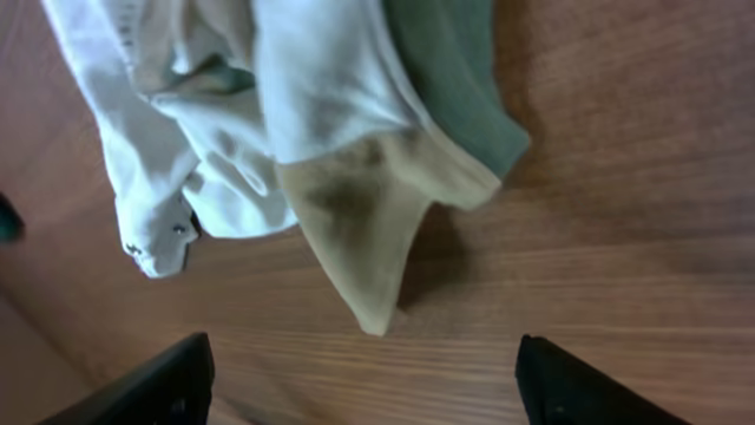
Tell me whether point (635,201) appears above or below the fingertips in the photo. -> Above.
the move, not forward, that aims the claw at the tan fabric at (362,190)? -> Left by 0.3 cm, up by 2.8 cm.
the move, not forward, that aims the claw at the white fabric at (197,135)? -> Left by 6.7 cm, up by 3.8 cm.
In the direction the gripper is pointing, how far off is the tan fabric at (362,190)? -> 3.9 cm.
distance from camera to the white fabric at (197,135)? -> 14.3 cm.
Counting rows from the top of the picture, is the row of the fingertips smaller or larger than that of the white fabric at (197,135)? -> Larger.
